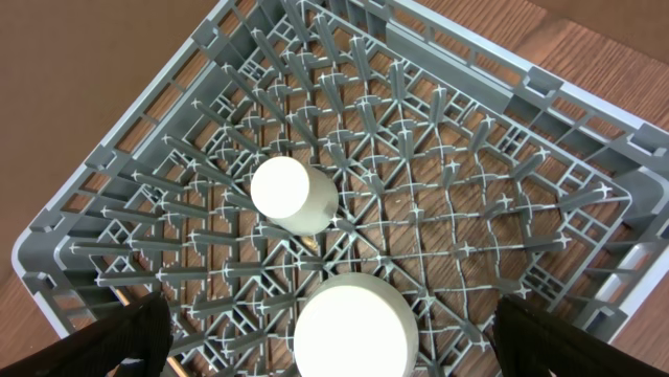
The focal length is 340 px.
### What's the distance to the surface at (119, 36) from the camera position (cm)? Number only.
41.9

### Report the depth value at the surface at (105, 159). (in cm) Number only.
39.4

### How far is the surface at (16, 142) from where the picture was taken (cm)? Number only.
40.2

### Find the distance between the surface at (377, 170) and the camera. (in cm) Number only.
40.0

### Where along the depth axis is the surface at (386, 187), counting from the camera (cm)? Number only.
39.6

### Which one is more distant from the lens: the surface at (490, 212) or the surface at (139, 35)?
surface at (139, 35)

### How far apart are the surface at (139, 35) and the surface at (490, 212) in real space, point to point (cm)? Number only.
47.6

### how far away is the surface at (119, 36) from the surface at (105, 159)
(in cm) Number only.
15.8

